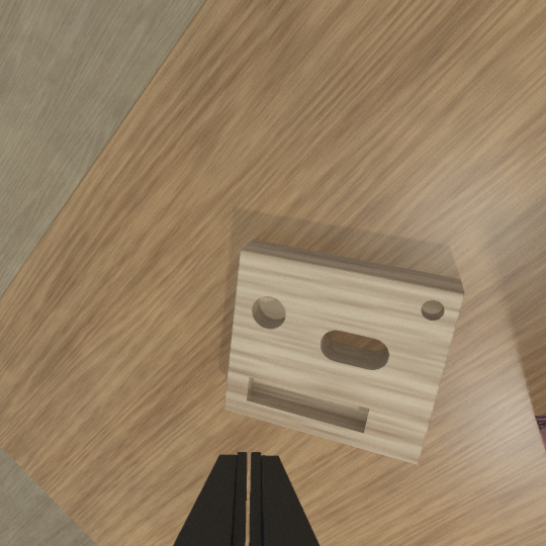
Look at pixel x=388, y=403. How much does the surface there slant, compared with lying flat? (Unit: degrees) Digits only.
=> 0
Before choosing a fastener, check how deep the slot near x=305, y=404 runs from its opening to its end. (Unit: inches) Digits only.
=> 0.4
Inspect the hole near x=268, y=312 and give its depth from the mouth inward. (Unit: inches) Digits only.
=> 0.5
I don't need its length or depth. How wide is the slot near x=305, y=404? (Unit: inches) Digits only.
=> 0.6
